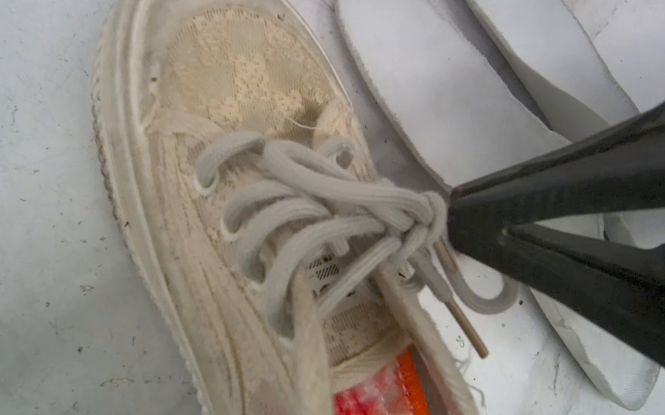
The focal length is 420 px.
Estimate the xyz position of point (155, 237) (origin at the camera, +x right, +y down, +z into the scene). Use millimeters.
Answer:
(-52, 8, 119)

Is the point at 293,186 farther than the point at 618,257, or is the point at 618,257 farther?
the point at 618,257

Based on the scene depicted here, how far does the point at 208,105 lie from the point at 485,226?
99mm

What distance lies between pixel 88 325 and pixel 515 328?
0.639 ft

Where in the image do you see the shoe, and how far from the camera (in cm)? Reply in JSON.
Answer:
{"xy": [245, 74], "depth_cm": 15.4}

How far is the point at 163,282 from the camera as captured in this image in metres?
0.117

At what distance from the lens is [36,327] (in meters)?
0.137

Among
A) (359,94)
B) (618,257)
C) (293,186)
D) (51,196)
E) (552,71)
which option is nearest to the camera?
(293,186)

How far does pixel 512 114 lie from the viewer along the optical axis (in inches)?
9.34

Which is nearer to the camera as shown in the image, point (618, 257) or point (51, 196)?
point (618, 257)

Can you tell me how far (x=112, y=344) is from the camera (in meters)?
0.145

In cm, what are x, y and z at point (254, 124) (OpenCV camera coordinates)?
(-2.9, -2.9, 15.3)

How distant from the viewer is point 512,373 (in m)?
0.210

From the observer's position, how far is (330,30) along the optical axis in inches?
8.93

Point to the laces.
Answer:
(304, 211)

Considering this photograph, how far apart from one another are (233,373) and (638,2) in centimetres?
43.7

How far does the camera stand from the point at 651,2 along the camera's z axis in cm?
38.2

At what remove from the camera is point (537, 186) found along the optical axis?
4.46 inches

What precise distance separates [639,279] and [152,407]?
0.157m
